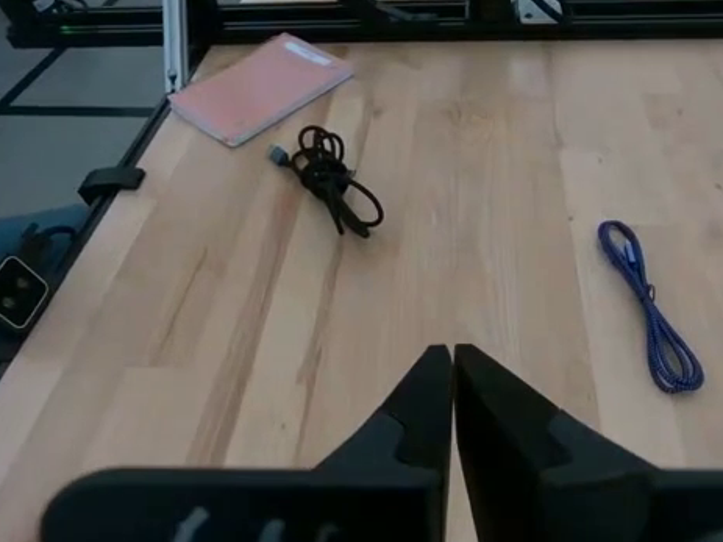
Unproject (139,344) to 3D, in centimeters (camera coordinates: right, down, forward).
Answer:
(-16.3, 5.4, 38.7)

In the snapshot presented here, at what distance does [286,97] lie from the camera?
55.8cm

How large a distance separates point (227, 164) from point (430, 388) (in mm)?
469

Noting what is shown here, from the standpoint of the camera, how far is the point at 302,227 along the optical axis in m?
0.44

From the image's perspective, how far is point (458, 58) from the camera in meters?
0.59

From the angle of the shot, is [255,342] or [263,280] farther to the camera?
[263,280]

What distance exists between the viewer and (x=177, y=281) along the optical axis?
42.1cm

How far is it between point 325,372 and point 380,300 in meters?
0.07

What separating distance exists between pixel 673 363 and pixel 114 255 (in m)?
0.45

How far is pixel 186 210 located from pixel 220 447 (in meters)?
0.23

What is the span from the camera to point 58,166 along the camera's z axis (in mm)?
1972

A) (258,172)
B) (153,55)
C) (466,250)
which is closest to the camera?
(466,250)

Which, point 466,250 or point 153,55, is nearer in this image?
point 466,250

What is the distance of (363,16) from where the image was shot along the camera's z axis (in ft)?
2.02

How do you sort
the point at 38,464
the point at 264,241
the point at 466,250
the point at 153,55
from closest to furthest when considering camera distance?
the point at 38,464, the point at 466,250, the point at 264,241, the point at 153,55

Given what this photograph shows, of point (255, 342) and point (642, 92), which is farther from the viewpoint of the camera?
point (642, 92)

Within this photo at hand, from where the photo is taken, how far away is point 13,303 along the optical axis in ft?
1.28

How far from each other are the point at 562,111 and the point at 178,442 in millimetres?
456

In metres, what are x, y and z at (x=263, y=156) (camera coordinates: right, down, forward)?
(-0.096, -0.113, 0.513)

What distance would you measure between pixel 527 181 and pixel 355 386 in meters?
0.24

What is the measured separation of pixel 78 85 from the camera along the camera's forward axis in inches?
93.64

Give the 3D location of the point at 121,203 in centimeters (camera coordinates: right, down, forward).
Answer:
(-22.4, -6.3, 49.3)

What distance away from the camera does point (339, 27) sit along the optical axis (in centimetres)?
63.0
